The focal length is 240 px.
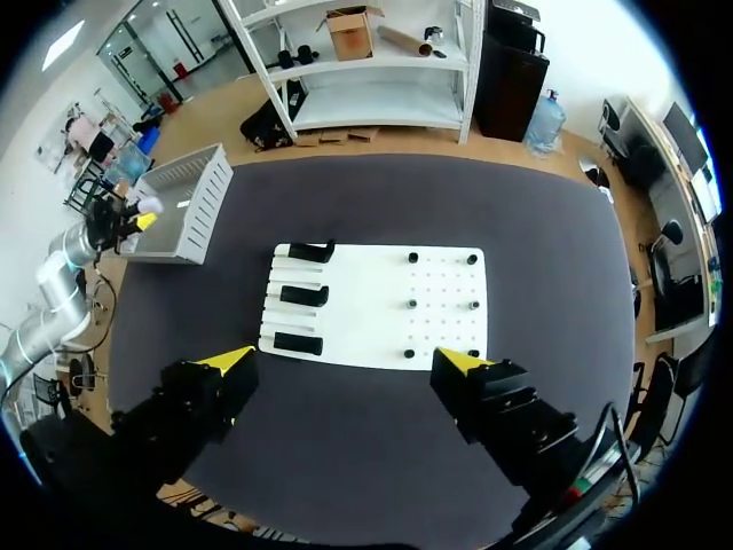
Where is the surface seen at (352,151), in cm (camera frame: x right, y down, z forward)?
(-0.1, -71.1, 137.4)

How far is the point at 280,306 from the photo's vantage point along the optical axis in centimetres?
31.7

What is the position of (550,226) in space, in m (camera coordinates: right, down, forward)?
(0.321, -0.067, 0.292)

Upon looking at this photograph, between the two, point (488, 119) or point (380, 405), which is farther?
point (488, 119)

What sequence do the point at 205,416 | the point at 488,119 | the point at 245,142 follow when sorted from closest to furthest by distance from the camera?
the point at 205,416
the point at 488,119
the point at 245,142

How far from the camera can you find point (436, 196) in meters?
0.34

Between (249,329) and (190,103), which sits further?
(190,103)

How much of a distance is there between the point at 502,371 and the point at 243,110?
2678mm

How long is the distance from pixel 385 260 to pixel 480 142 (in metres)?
1.46

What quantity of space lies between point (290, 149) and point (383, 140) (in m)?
0.63

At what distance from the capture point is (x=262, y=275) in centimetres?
34.5

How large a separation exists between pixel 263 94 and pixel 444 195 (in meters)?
2.54

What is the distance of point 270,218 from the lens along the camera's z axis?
1.248 feet

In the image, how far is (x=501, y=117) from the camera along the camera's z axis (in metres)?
1.10

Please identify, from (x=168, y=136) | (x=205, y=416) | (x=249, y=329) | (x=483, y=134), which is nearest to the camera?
(x=205, y=416)

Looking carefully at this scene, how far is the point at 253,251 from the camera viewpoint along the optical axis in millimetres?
364

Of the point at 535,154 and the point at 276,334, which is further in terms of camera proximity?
the point at 535,154

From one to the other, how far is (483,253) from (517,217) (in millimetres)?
95

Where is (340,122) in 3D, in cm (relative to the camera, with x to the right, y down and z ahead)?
(-7.2, -90.4, 131.5)

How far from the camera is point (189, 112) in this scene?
7.521 ft

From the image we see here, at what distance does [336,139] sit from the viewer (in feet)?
4.59

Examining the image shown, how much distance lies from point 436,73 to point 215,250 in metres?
1.78

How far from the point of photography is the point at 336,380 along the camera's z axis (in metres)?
0.28
